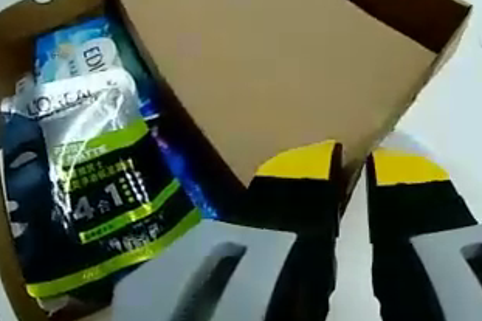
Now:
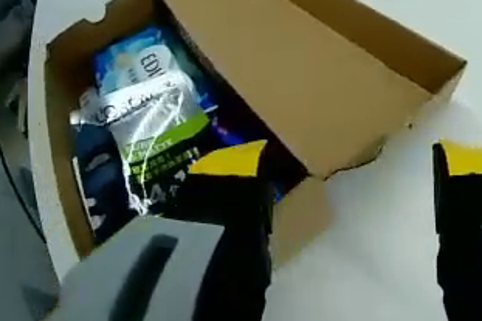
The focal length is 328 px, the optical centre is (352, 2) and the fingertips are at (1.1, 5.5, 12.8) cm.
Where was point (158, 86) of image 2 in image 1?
[98, 82]
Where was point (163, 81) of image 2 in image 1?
[104, 78]
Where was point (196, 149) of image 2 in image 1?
[130, 161]
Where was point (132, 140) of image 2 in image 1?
[63, 141]
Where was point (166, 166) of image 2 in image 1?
[95, 177]
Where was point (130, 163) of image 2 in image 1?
[59, 167]
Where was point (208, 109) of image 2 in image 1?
[148, 117]
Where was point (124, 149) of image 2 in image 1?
[53, 150]
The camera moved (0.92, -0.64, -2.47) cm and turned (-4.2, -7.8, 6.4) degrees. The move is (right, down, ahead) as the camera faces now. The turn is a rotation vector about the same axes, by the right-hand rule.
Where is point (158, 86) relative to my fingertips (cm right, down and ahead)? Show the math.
Match in image 1: (98, 82)
Lens distortion: too large to triangulate
Depth by eye ~ 24.5 cm
Right of the camera ~ -17.0 cm
Down from the camera ~ 7.4 cm
Offset = (right, down, depth) - fingertips = (-17.0, 7.4, 24.5) - (1.1, 5.5, 12.8) = (-18.1, 1.9, 11.7) cm
Between the fingers? no
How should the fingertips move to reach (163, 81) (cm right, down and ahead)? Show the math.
Match in image 1: (104, 78)
Lens distortion: too large to triangulate
Depth by eye ~ 25.1 cm
Right of the camera ~ -16.8 cm
Down from the camera ~ 7.1 cm
Offset = (right, down, depth) - fingertips = (-16.8, 7.1, 25.1) - (1.1, 5.5, 12.8) = (-17.9, 1.6, 12.3) cm
Between the fingers? no
